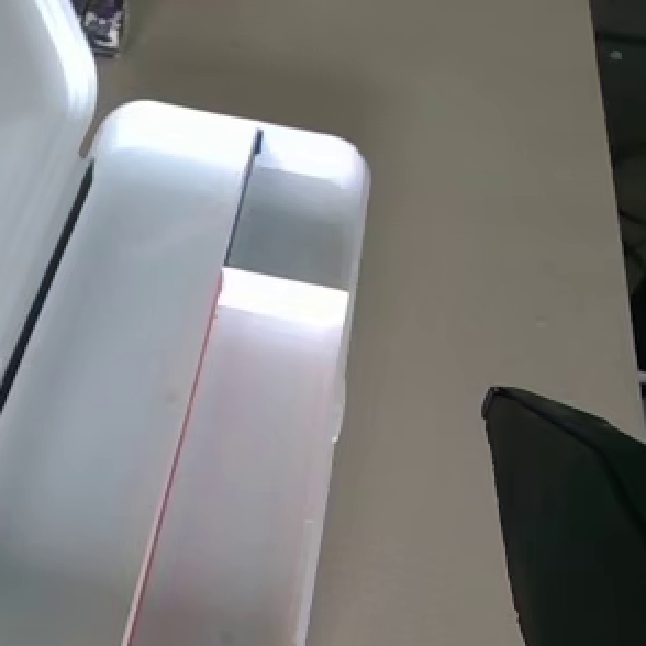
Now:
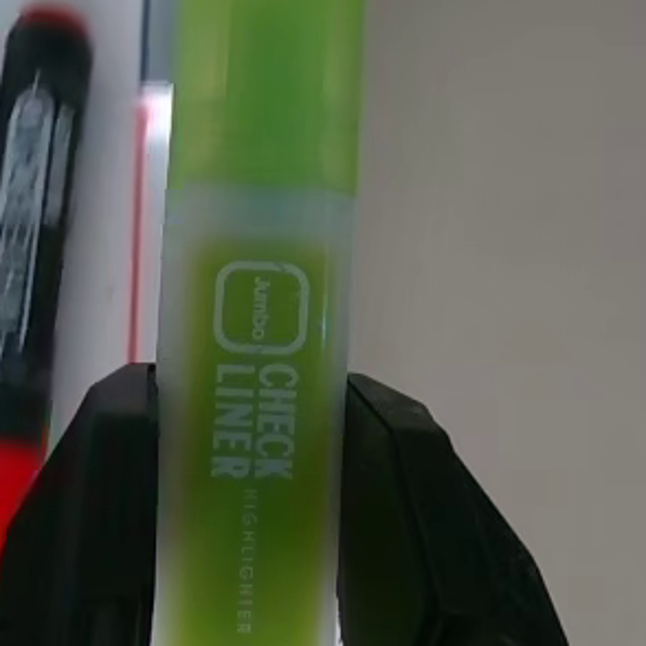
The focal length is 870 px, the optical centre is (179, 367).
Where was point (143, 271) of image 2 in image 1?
[194, 393]
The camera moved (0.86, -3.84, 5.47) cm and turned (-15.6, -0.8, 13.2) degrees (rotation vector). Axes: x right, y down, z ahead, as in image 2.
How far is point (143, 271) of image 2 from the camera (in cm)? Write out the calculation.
Match in image 1: (194, 393)
Lens distortion: small
With the camera's turn undone = (194, 393) rotated by (15.6, 0.8, -13.2) degrees = (185, 148)
Parallax in y = 148 - 271 = -123 px
Pixels from centre = 148 - 367 = -219 px
Depth = (focal length * move down - pixels from centre * move ahead) / parallax = (870 * (-3.84) - (-219) * 5.47) / (-123) = (-3340.8 - (-1197.93)) / (-123) = -2142.87 / (-123) = 17.4 cm
